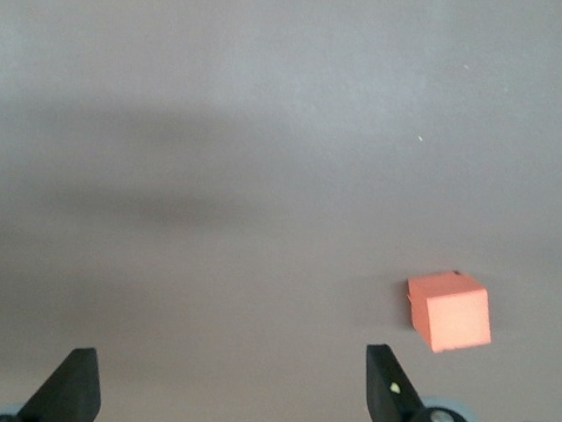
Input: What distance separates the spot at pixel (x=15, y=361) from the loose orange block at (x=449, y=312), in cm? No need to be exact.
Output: 49
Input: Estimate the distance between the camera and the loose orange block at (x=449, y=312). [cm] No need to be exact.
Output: 47
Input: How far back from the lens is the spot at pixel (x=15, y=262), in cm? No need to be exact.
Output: 50
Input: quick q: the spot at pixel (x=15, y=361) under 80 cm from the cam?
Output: yes
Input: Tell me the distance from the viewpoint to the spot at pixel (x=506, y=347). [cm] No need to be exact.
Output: 55
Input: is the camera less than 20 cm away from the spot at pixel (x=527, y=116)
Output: no
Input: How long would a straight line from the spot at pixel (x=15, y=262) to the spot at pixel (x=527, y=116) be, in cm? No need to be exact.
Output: 58
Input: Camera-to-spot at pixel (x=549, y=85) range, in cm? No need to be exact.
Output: 48
